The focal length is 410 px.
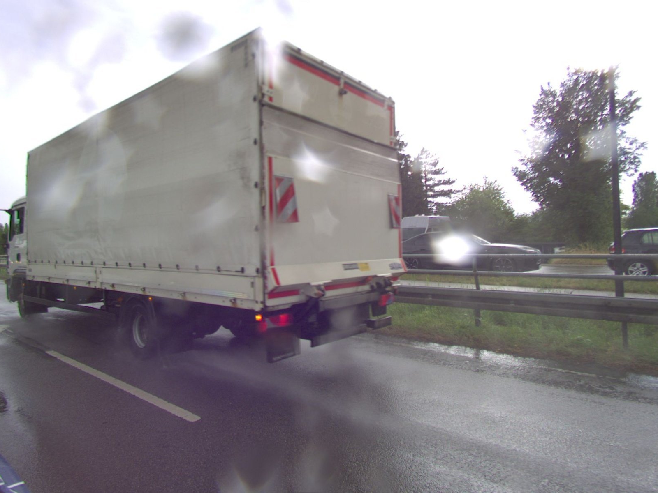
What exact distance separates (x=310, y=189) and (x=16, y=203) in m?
7.96

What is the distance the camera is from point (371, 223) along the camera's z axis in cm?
300

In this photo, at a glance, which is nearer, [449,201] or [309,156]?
[449,201]

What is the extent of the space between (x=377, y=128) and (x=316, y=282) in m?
1.23

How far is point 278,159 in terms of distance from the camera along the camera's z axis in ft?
11.6

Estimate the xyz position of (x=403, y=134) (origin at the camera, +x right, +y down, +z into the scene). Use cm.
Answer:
(50, -74, 282)

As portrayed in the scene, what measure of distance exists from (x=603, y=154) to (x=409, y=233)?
96.0ft

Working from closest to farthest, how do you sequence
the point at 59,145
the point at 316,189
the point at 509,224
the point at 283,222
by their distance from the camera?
the point at 316,189 < the point at 283,222 < the point at 509,224 < the point at 59,145

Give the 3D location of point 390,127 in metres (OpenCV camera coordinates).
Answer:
(0.42, -0.80, 2.85)

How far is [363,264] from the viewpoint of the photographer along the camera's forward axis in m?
3.00

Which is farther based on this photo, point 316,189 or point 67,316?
point 67,316

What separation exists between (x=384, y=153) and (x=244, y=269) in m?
1.74

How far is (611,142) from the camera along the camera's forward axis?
26.4m

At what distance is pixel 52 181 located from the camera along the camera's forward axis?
22.8 ft

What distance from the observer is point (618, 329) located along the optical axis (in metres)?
6.64

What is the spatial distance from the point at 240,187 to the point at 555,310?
484 centimetres

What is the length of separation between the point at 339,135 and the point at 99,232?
4361 mm

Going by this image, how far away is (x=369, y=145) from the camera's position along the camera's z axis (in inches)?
117

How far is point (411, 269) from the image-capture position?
2.80 m

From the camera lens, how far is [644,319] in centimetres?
538

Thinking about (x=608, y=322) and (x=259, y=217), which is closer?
(x=259, y=217)

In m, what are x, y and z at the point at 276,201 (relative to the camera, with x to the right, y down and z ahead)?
(-0.46, -0.39, 3.57)

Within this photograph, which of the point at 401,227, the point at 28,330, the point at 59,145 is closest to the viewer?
the point at 401,227
